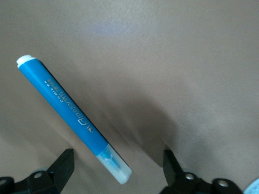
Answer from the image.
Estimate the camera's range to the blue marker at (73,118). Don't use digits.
thirteen centimetres
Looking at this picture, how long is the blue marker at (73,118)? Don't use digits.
thirteen centimetres
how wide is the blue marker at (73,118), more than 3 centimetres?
no
